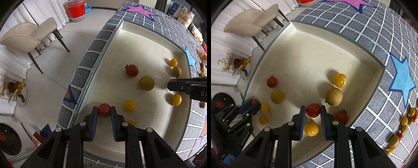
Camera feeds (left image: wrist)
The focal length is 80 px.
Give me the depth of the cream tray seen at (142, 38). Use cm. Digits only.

16.0

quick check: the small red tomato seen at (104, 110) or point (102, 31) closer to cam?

small red tomato seen at (104, 110)

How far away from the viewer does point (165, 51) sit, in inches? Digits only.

5.9

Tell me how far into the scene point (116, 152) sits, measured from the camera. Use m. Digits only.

0.106

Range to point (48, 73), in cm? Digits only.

76.5

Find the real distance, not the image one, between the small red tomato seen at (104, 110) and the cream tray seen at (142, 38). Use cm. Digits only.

19.3

